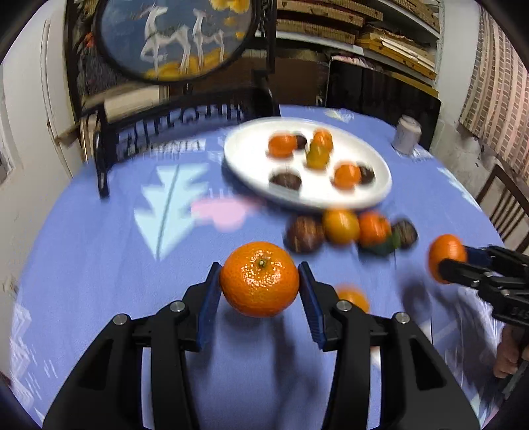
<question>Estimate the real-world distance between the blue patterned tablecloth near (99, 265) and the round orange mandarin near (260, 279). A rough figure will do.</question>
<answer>19 cm</answer>
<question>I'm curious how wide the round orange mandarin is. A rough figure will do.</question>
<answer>4 cm</answer>
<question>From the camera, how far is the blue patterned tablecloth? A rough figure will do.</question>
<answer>17 cm</answer>
